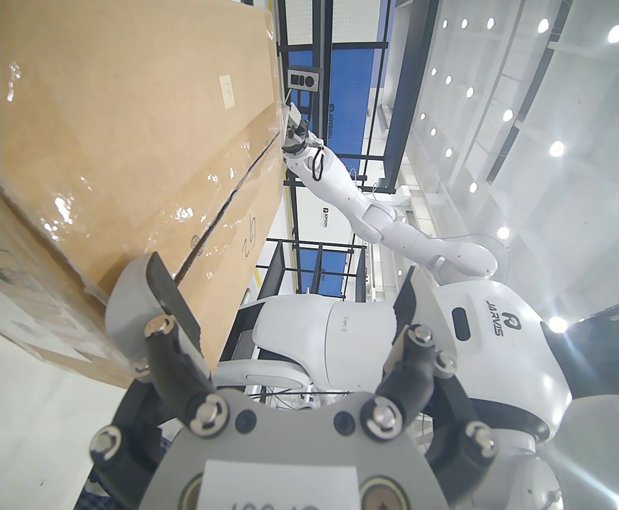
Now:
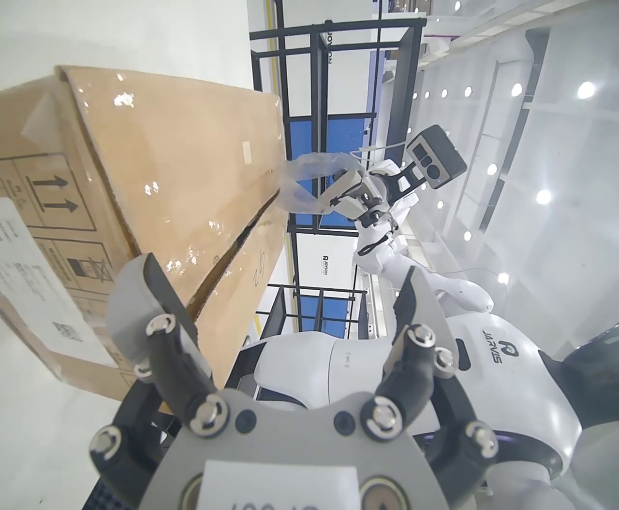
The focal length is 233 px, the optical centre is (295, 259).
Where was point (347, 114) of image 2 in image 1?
[355, 43]
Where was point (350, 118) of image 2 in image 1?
[358, 47]
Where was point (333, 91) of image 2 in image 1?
[339, 13]
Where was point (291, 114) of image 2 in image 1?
[289, 41]
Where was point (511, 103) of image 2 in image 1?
[536, 41]
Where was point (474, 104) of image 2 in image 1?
[496, 38]
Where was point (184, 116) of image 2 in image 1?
[102, 50]
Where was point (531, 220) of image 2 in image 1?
[541, 174]
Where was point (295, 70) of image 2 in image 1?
out of view
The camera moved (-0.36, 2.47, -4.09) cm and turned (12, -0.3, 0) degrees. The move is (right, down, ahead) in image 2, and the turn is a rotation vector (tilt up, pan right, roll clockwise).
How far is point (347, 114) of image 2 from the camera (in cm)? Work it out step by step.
Same point in image 1: (355, 43)
Lens distortion: too large to triangulate
Estimated depth ≈ 253.7 cm
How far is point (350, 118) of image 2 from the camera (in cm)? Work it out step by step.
Same point in image 1: (358, 47)
Lens distortion: too large to triangulate
Estimated depth ≈ 254.6 cm
